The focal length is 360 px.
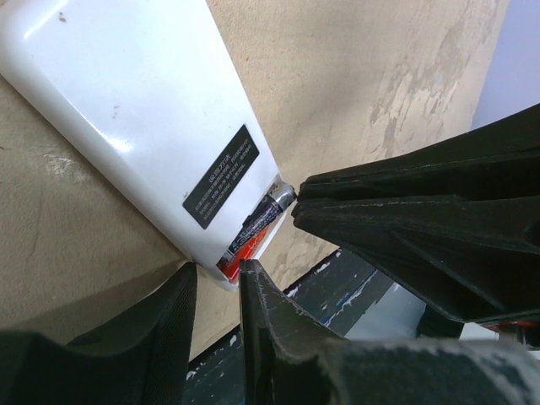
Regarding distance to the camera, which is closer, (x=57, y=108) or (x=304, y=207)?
(x=57, y=108)

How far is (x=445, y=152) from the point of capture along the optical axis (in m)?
0.126

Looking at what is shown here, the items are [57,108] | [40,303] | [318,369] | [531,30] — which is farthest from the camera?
[531,30]

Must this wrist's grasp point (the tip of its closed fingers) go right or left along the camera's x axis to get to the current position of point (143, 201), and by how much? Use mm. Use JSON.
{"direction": "left", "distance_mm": 18}

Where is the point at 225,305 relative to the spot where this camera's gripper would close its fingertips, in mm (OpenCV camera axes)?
(-4, 28, 42)

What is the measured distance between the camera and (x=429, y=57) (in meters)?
0.338

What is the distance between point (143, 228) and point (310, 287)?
0.554 feet

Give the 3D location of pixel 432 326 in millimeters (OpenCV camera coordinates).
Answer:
(364, 280, 839)

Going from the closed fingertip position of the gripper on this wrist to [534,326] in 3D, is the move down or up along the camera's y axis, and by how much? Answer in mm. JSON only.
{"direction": "down", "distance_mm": 20}

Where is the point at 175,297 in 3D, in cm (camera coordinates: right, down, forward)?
(-2.7, 2.6, 9.9)

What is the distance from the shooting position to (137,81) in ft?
0.291

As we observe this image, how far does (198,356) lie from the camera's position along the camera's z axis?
0.184 meters

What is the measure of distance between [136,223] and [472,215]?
0.108 metres

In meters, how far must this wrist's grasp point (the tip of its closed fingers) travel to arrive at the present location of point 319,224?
0.042

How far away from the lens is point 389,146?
322 millimetres

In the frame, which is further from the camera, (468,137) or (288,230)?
(288,230)

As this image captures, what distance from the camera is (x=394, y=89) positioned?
0.291 metres

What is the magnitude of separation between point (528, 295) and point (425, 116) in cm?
30.0

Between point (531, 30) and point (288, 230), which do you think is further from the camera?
point (531, 30)

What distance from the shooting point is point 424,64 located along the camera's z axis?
1.090 ft

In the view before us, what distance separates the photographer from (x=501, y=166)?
0.120 metres

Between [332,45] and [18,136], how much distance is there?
0.160 meters

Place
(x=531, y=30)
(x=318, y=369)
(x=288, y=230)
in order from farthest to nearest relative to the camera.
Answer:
(x=531, y=30), (x=288, y=230), (x=318, y=369)

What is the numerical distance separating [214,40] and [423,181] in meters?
0.087

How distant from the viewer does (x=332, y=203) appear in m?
0.140

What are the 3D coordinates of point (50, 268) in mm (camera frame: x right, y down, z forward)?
(-66, 20, 103)

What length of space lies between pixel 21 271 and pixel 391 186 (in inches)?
4.99
